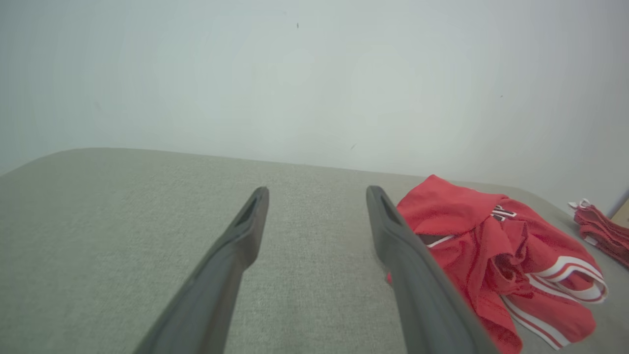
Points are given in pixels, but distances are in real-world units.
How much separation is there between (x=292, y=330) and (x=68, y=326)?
0.523 ft

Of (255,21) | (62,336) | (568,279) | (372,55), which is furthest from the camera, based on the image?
(372,55)

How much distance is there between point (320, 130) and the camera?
59.3cm

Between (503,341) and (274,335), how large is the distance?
0.619 feet

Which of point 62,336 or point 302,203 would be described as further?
point 302,203

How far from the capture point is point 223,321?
0.214 ft

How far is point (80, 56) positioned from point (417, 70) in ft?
2.378

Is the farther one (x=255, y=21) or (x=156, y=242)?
(x=255, y=21)

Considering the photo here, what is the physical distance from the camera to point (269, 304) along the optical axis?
0.642ft

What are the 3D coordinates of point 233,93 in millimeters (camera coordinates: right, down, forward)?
(-180, -210, 525)

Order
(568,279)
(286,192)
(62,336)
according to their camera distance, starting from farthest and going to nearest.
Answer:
1. (286,192)
2. (568,279)
3. (62,336)

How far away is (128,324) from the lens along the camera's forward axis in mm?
165

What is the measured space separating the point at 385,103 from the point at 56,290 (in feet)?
2.072

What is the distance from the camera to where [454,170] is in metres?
0.712

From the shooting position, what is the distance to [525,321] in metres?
0.222

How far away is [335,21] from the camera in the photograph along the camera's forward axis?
49.2cm

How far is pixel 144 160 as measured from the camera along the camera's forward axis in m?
0.366

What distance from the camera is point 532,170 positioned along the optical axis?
756 millimetres

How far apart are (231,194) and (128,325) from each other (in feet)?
0.579

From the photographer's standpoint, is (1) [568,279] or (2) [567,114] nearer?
(1) [568,279]

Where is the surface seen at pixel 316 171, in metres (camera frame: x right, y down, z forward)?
(0.004, -0.030, 0.437)

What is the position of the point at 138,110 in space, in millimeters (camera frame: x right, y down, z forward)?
(-386, -170, 507)

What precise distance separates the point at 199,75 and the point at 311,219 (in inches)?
16.54
